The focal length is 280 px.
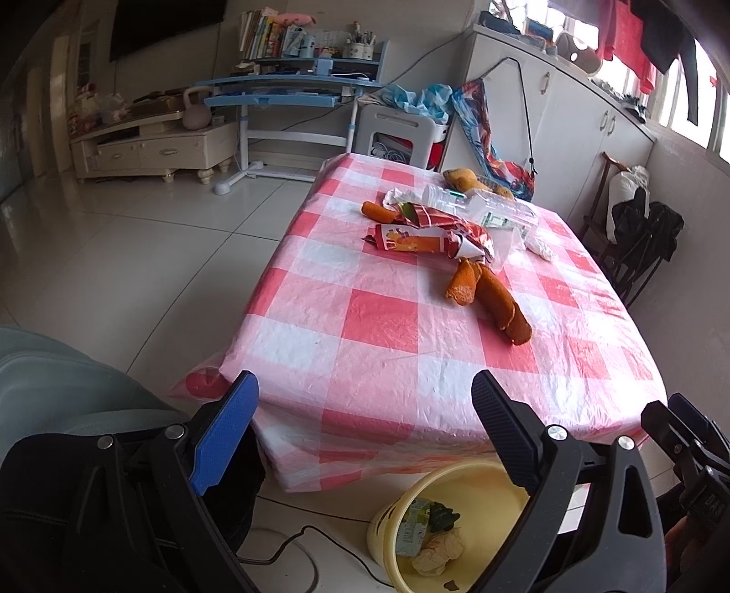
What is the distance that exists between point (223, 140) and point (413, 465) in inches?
61.21

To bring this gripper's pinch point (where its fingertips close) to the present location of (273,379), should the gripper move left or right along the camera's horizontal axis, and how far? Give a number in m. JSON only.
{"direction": "left", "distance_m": 0.053}

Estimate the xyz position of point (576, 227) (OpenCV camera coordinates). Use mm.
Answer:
(1192, -382, 1201)

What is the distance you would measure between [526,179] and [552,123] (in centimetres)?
33.1

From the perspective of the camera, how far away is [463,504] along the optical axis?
37.4 cm

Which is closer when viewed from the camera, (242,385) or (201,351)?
(242,385)

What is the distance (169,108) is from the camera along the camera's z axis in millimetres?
967

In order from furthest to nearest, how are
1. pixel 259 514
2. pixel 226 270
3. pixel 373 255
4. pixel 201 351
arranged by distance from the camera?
pixel 226 270 > pixel 201 351 > pixel 259 514 > pixel 373 255

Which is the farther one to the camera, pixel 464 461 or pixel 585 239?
pixel 585 239

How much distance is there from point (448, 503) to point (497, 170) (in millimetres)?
1235

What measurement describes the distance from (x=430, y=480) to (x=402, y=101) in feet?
4.08

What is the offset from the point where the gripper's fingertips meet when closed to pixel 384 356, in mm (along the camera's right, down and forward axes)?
(14, 6, 54)

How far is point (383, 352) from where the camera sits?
0.615ft

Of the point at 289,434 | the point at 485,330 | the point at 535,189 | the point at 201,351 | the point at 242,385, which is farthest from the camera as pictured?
the point at 535,189

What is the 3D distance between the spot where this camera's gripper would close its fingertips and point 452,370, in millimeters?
85

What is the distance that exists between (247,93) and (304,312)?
1079 mm

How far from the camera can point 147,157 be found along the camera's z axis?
1.11m

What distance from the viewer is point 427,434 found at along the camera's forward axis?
155 mm

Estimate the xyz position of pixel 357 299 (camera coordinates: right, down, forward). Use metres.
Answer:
(-0.005, 0.003, 0.221)

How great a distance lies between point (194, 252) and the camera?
855 mm

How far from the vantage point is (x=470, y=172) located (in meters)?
0.45

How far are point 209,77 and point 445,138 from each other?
1398mm

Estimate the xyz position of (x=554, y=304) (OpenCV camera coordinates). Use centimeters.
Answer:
(21.9, 0.9, 26.8)

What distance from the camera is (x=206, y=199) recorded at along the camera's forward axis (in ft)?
3.71

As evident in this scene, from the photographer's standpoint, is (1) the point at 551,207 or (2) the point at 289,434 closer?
(2) the point at 289,434

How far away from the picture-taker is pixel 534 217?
1.019 ft

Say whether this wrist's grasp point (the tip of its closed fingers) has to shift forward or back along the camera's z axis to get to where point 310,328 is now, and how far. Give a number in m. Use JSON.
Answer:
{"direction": "forward", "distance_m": 0.061}
